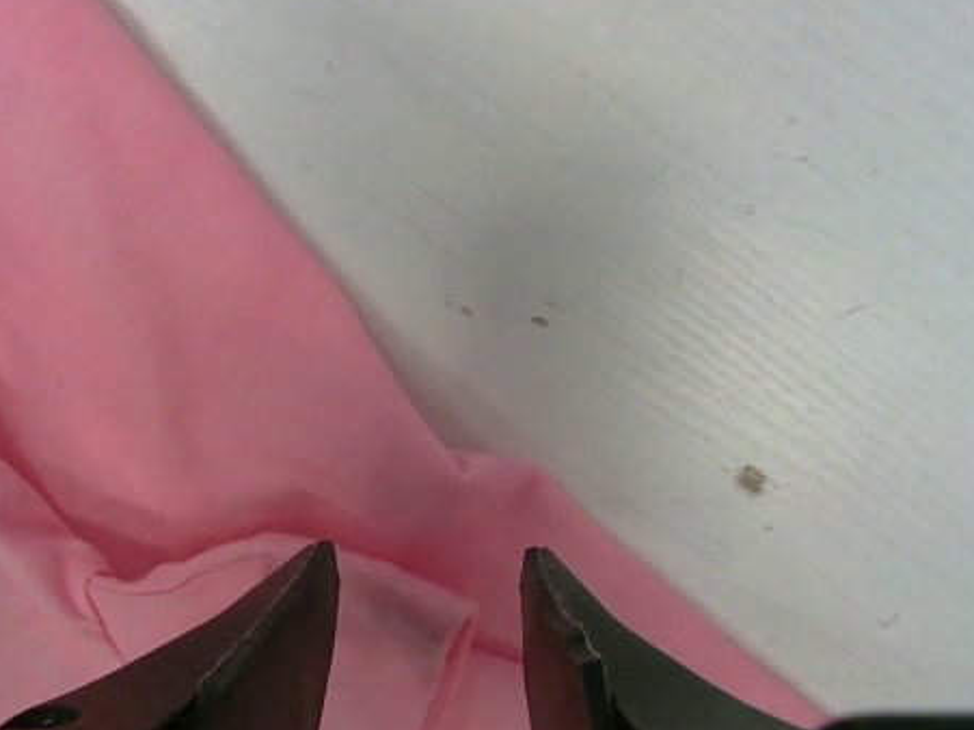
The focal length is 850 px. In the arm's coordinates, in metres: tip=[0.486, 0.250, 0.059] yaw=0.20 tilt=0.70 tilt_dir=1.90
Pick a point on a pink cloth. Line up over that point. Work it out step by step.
Pink cloth: at (76, 387)
Going straight down, the gripper lands at: (448, 523)
Error right in the image ≈ -0.082 m
Error up in the image ≈ 0.027 m
Image right, in the arm's axes = (cos(yaw), sin(yaw)) = (cos(0.20), sin(0.20)) = (0.980, 0.199)
Image up, in the arm's axes = (-sin(yaw), cos(yaw)) = (-0.199, 0.980)
Move = error right * image right + error up * image up = -0.082 * (0.980, 0.199) + 0.027 * (-0.199, 0.980) = (-0.086, 0.010) m
Target = tip + move = (0.486, 0.250) + (-0.086, 0.010) = (0.400, 0.260) m
Distance to move = sqrt((-0.086)^2 + 0.010^2) = 0.087 m
Lined up already (within 0.02 m)? 0.087 >= 0.02, so no
